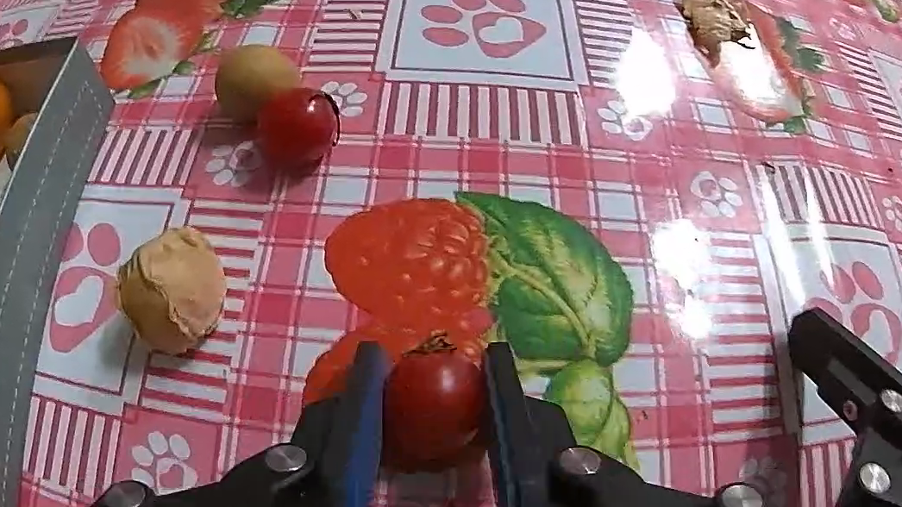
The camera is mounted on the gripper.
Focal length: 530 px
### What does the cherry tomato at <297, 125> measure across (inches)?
Around 1.0 inches, I'd say.

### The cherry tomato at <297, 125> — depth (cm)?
The camera is 14.9 centimeters from the cherry tomato at <297, 125>.

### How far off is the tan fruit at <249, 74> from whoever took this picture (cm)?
About 15.3 centimeters from the camera.

